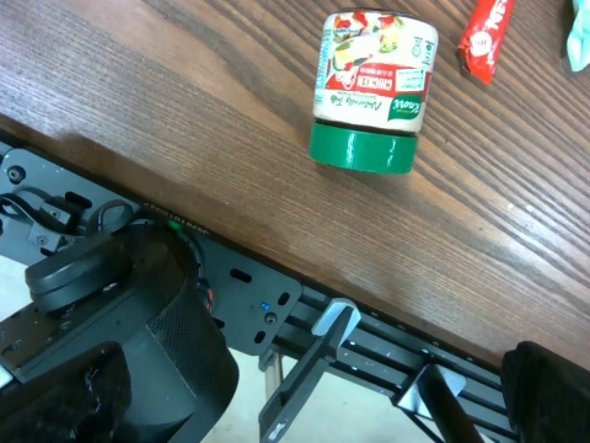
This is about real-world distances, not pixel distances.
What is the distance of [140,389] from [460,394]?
0.996 feet

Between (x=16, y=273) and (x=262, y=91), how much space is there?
0.210 metres

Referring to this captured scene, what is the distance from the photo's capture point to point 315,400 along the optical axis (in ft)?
1.142

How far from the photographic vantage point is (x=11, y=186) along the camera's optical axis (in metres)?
0.246

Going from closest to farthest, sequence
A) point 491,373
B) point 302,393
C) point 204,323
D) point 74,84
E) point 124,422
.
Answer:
point 124,422
point 204,323
point 74,84
point 302,393
point 491,373

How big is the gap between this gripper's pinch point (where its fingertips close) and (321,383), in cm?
27.0

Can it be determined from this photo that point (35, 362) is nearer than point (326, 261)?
Yes

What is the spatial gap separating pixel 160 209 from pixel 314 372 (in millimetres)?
161

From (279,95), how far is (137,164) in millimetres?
107

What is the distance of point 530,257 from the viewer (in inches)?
12.83

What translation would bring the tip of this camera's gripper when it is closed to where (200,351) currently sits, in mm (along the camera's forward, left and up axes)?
(54, 40, -14)

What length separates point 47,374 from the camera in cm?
7.8

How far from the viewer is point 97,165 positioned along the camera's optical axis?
275mm

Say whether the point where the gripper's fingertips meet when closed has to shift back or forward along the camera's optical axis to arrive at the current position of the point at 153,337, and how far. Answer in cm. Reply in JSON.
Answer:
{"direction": "forward", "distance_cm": 4.2}

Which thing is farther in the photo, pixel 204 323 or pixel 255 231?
pixel 255 231

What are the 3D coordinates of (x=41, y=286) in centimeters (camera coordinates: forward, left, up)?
(15.7, 9.6, -2.5)

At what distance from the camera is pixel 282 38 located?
0.260 m

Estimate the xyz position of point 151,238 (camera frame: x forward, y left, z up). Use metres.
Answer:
(0.241, 0.084, -0.010)

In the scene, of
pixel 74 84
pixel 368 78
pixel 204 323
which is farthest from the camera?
pixel 74 84

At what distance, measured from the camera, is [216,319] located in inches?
10.84

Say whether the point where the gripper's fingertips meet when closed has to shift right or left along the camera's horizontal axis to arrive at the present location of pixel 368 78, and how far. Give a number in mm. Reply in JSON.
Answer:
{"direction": "right", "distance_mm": 33}

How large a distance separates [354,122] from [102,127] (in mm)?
166

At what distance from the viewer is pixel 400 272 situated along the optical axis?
0.319 meters

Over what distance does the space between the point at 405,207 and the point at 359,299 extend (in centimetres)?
8.4

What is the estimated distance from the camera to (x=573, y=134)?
0.296 metres

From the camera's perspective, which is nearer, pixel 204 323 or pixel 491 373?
pixel 204 323

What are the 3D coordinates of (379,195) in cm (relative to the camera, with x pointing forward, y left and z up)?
(29.8, -6.4, 2.0)
